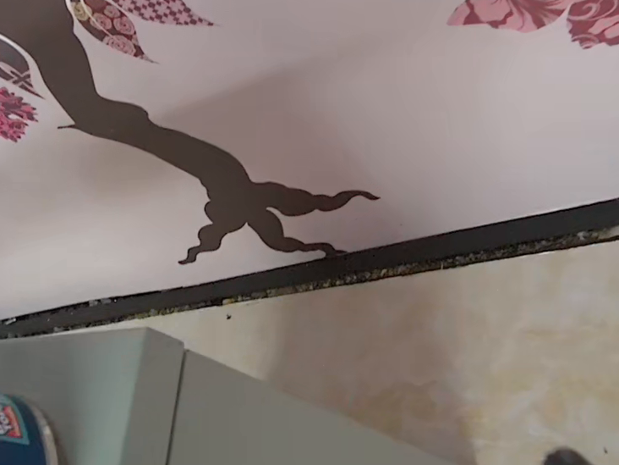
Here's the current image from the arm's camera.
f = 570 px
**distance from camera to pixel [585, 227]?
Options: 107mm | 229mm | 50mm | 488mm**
488mm

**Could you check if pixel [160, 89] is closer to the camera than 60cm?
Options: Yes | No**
Yes

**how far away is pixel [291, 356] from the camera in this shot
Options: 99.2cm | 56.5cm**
56.5cm

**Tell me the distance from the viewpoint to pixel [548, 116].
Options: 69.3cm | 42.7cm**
42.7cm

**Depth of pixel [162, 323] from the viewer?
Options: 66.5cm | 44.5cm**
66.5cm

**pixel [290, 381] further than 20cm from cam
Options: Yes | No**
Yes

